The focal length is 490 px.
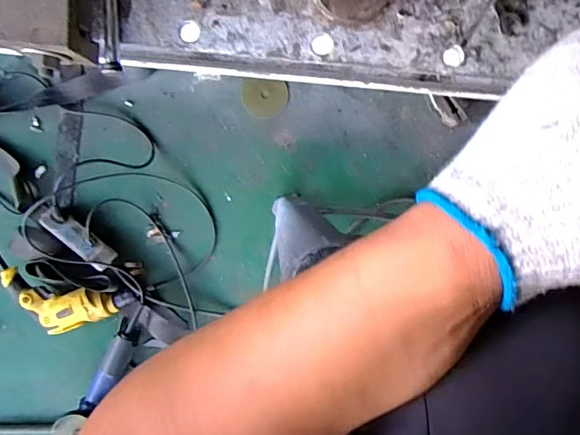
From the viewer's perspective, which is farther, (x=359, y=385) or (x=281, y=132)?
(x=281, y=132)

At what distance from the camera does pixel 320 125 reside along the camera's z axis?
1080 millimetres

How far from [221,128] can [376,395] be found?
36.81 inches

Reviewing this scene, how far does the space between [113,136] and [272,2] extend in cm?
63.3

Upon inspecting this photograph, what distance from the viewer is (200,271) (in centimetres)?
110.1

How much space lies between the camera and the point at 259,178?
1.09 meters

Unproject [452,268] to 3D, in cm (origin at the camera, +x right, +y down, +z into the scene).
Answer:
(5.8, 1.9, 17.4)

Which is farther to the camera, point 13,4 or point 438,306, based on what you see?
point 13,4

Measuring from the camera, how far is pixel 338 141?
108.5 centimetres

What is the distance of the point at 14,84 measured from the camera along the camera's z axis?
3.488ft

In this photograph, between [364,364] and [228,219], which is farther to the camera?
[228,219]

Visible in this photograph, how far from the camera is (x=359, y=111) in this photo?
1072mm

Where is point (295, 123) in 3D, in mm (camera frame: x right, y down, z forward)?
(12, -203, 1081)

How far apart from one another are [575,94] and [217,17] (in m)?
0.46

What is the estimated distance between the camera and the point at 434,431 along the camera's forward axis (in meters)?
0.21

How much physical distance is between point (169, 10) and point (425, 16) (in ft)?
0.92

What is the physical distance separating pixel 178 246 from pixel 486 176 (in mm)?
973

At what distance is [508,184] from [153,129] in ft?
3.25

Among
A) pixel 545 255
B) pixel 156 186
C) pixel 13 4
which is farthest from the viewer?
pixel 156 186

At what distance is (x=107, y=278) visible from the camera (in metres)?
1.06

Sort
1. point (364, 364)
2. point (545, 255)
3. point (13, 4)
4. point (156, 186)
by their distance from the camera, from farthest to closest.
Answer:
1. point (156, 186)
2. point (13, 4)
3. point (364, 364)
4. point (545, 255)

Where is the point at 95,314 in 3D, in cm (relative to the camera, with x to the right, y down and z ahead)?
(-41.6, 21.0, 104.8)

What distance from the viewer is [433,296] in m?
0.18
